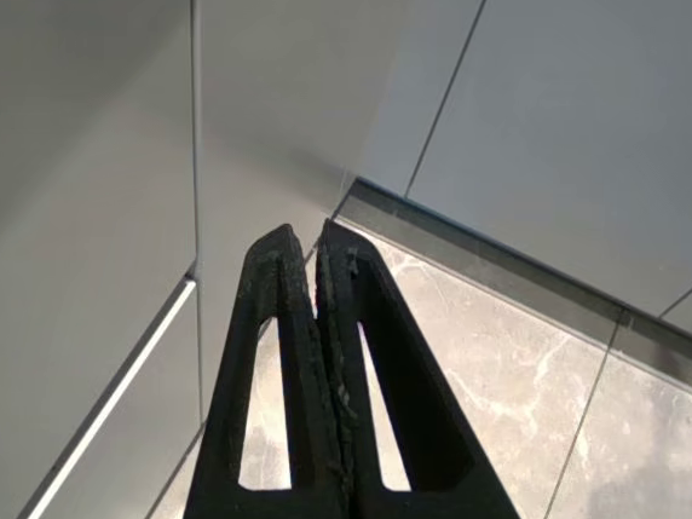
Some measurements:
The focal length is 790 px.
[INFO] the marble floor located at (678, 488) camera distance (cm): 95.7
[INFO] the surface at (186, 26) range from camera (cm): 33.1
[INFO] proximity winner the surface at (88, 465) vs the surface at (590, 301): surface at (88, 465)
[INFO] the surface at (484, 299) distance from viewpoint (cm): 101.6
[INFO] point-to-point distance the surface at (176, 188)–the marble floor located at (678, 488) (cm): 78.6
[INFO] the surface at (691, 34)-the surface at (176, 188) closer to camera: surface at (176, 188)
